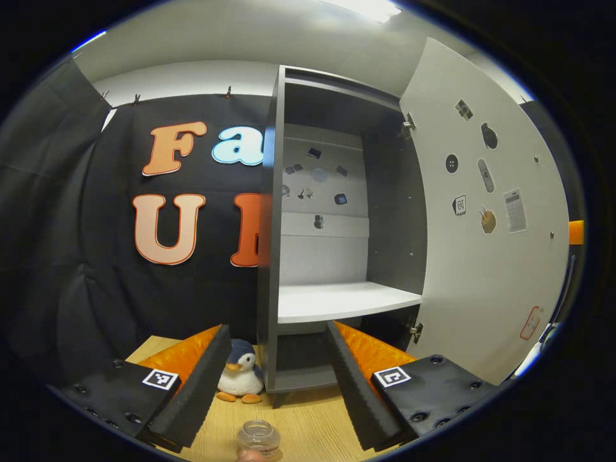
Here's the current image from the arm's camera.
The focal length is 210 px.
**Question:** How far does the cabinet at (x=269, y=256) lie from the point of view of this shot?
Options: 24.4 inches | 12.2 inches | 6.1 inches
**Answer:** 12.2 inches

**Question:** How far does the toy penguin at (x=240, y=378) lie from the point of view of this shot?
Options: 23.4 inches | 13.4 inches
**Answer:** 13.4 inches

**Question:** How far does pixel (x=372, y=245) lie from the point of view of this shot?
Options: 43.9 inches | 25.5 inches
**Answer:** 25.5 inches

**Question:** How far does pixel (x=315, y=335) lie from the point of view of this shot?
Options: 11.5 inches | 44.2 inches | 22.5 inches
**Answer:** 22.5 inches

